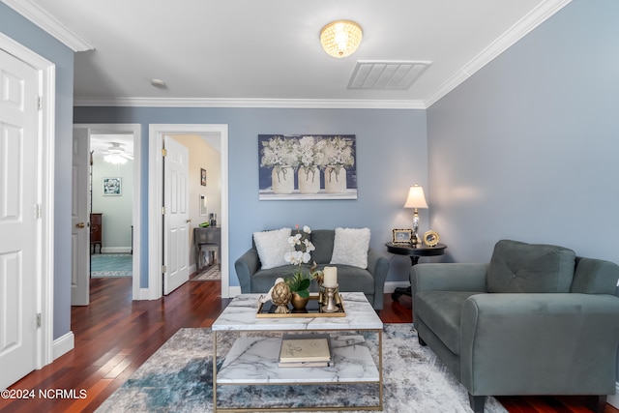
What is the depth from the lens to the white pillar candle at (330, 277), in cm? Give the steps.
Edge pixels: (330, 266), (330, 288)
Real size across the view: about 13.2 cm
Size in pixels = 288 - 266 = 22 px
Focal length: about 300 px
Depth = focal length * real size / size in pixels = 300 * 13.2 / 22 = 180.0 cm
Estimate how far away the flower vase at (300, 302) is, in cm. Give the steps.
Edge pixels: (290, 300), (308, 300)
Real size across the view: about 11.0 cm
Size in pixels = 308 - 290 = 18 px
Depth = focal length * real size / size in pixels = 300 * 11.0 / 18 = 183.3 cm
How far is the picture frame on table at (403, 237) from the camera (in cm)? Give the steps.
Edge pixels: (392, 235), (411, 235)
Real size across the view: about 23.3 cm
Size in pixels = 411 - 392 = 19 px
Depth = focal length * real size / size in pixels = 300 * 23.3 / 19 = 367.9 cm
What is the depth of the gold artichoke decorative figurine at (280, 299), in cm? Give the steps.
Edge pixels: (281, 280), (281, 314)
Real size across the view: about 19.9 cm
Size in pixels = 314 - 280 = 34 px
Depth = focal length * real size / size in pixels = 300 * 19.9 / 34 = 175.6 cm
